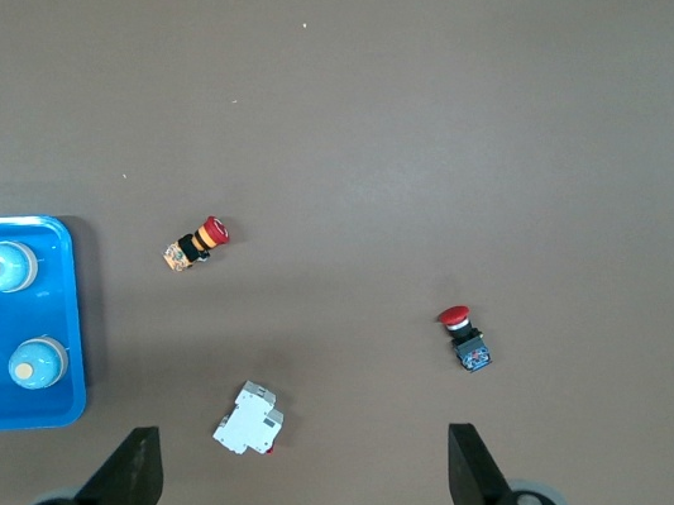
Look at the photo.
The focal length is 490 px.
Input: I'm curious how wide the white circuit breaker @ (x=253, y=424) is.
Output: 6.0 cm
